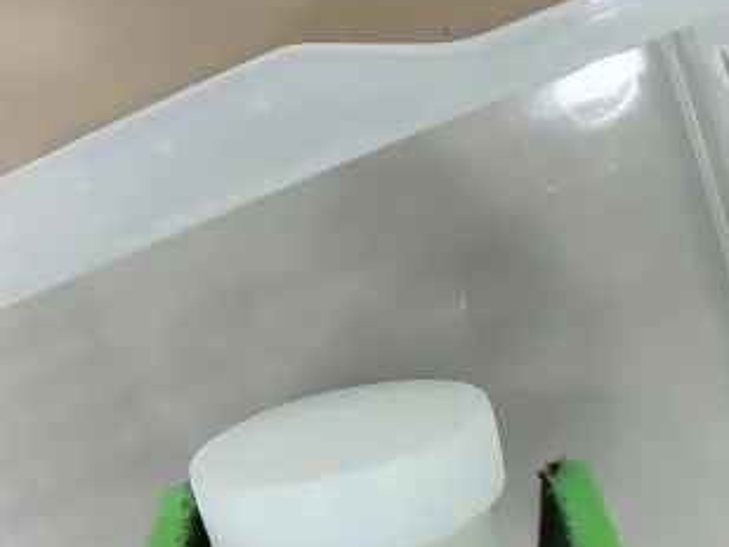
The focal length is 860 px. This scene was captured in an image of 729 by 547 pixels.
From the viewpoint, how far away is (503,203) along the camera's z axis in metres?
0.157

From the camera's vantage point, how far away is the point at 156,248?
0.162 m

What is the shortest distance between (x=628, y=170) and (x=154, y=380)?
10.3 cm

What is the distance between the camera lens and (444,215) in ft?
0.520

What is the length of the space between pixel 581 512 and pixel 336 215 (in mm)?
69

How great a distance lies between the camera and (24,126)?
0.515 feet

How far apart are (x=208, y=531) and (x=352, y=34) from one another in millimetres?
90

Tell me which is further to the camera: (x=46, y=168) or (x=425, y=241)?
(x=425, y=241)

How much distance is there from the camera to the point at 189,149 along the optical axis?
82 mm

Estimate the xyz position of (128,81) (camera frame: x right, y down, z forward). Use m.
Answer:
(-0.044, -0.036, 0.154)

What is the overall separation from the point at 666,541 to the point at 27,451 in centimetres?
14.6

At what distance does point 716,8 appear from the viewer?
0.075m

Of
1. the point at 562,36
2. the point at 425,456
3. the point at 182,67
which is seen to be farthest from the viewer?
the point at 182,67

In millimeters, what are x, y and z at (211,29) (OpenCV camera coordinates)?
(-28, -45, 150)

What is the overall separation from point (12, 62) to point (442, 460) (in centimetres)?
10.9

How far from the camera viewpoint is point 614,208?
0.157 metres

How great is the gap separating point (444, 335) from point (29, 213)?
3.85 inches

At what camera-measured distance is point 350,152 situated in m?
0.084

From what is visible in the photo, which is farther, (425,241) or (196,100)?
(425,241)

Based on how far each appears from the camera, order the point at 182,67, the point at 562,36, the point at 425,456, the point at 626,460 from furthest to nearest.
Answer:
1. the point at 626,460
2. the point at 182,67
3. the point at 425,456
4. the point at 562,36

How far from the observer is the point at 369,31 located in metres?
0.150

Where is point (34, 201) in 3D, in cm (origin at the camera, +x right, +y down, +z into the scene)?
(-3.4, -0.8, 8.4)

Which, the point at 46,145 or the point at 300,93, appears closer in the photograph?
the point at 300,93
